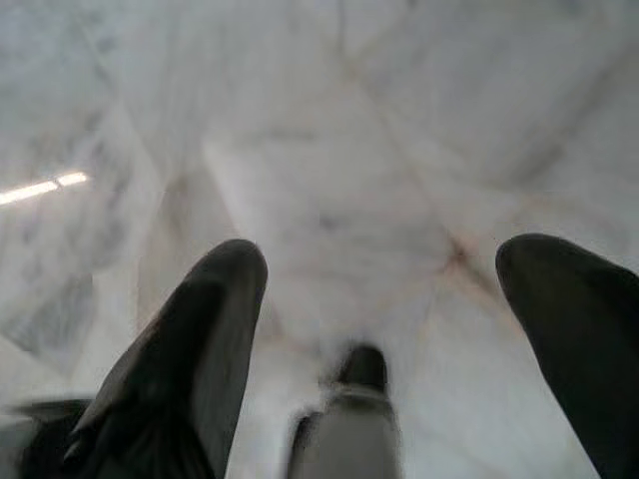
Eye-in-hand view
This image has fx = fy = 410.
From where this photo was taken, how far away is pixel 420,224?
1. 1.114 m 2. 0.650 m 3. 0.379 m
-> 2
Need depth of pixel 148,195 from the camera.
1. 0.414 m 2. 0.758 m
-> 2
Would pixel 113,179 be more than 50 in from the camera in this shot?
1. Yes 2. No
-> 2
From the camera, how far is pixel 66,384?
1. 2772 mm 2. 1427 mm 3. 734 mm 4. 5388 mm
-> 3
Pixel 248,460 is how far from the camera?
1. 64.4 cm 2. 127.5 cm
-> 1
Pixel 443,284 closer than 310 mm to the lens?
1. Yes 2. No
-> 2
